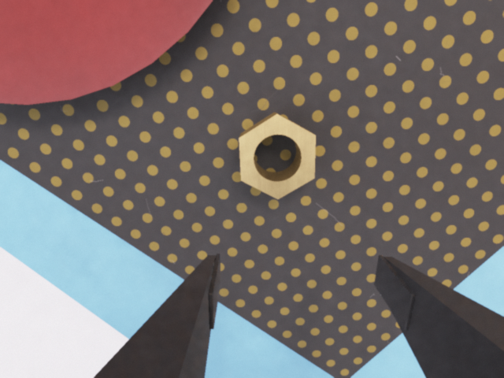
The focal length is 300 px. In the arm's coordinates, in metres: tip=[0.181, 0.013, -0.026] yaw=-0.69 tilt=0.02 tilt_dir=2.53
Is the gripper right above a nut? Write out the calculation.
Nut: pixel (283, 177)
Going straight down, the gripper lands at: (282, 206)
Error right in the picture ≈ -0.001 m
Error up in the picture ≈ 0.022 m
Picture right, in the arm's axes = (cos(yaw), sin(yaw)) = (cos(-0.69), sin(-0.69)) = (0.771, -0.637)
Picture up, in the arm's axes = (-sin(yaw), cos(yaw)) = (0.637, 0.771)
Move = error right × picture right + error up × picture up = -0.001 × (0.771, -0.637) + 0.022 × (0.637, 0.771) = (0.013, 0.018) m
Target = tip + move = (0.181, 0.013) + (0.013, 0.018) = (0.194, 0.031) m
Length of the move = √(0.013² + 0.018²) = 0.022 m
Lined up (within 0.02 m)? 0.022 ≥ 0.02, so no
